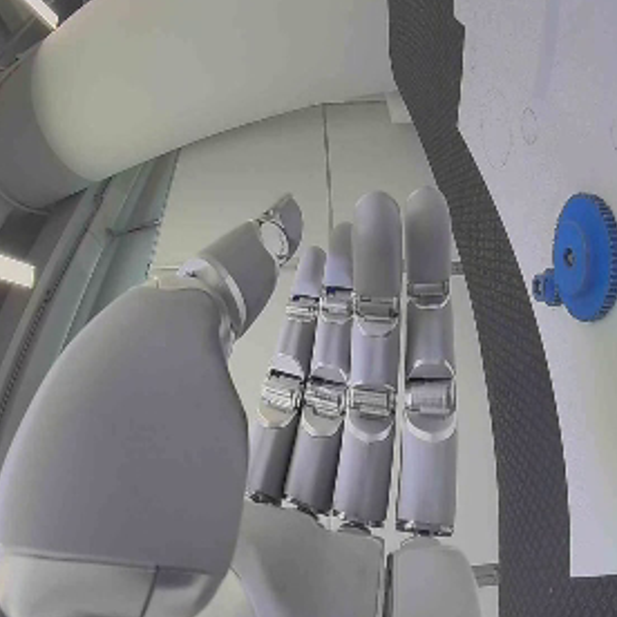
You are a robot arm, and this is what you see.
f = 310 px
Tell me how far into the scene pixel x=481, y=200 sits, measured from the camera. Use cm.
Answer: 31.9 cm
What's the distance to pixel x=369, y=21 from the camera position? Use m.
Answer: 0.952 m
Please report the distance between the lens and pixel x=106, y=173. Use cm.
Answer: 143.1 cm
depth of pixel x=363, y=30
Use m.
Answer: 0.980 m
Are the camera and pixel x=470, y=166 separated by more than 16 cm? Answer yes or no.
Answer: yes
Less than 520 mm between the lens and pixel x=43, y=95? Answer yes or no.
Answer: no
